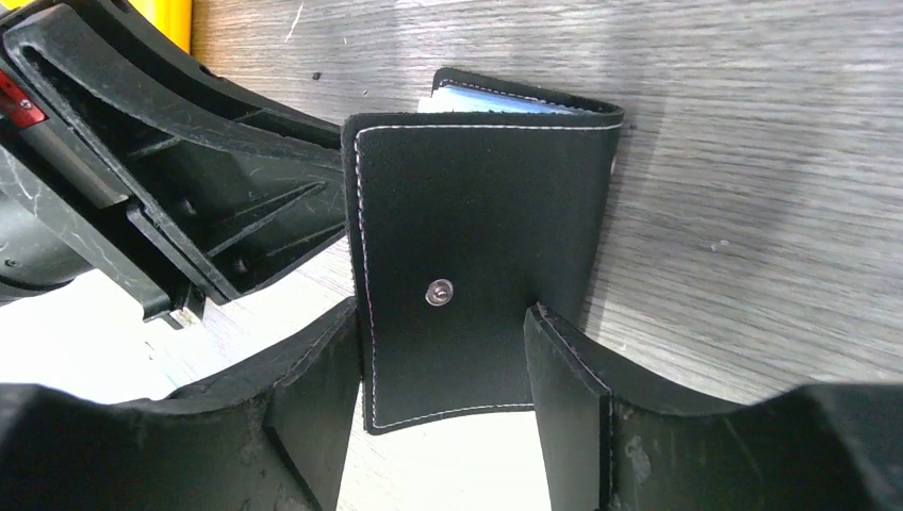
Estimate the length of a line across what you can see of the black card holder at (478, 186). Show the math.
Actual size ~ 12.0 cm
Opposite edges: (478, 77), (505, 410)
Size in the image = sqrt((505 - 478)**2 + (410 - 77)**2) = 334 px
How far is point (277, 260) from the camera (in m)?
0.18
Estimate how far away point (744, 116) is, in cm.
11.6
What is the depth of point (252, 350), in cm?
40.2
